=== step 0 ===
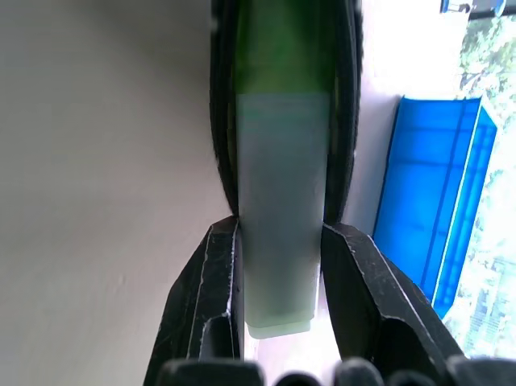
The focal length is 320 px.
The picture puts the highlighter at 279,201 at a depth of 8.4 centimeters.
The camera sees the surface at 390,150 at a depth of 33.4 centimeters.
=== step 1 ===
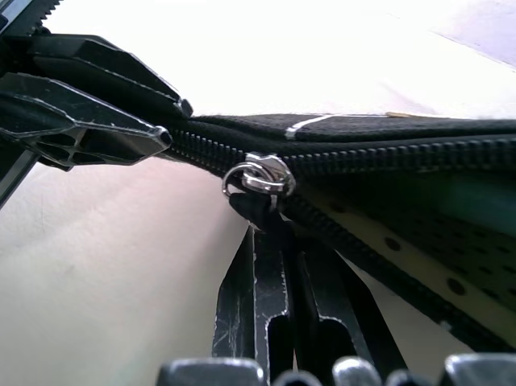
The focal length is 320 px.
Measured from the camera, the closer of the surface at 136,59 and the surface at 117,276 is the surface at 136,59.
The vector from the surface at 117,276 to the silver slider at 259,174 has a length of 12.2 centimeters.
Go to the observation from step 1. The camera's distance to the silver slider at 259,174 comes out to 6.6 centimeters.
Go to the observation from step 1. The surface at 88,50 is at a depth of 8.4 centimeters.
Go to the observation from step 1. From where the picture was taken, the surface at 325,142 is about 6.5 centimeters away.
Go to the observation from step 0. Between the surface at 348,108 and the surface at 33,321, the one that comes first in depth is the surface at 348,108.
